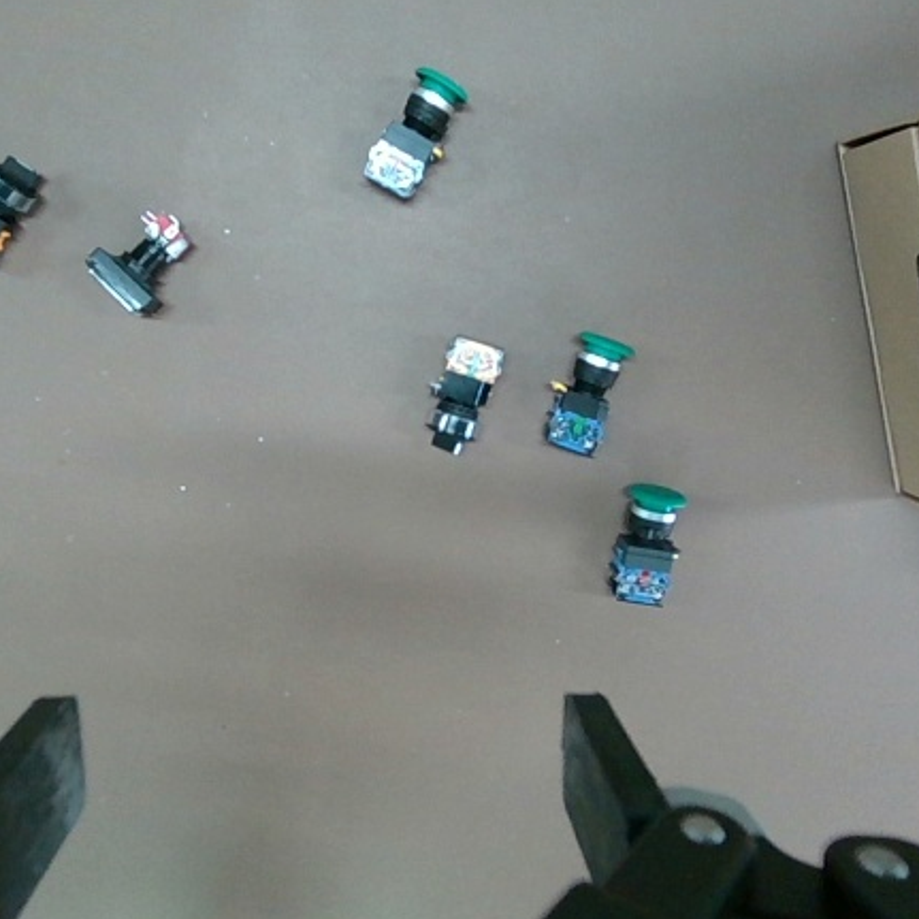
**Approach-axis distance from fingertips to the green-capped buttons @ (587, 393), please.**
0.398 m

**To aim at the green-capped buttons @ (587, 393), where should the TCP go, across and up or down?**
right by 0.157 m, then up by 0.033 m

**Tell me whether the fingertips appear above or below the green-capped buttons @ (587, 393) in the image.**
below

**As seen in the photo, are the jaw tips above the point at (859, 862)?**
yes

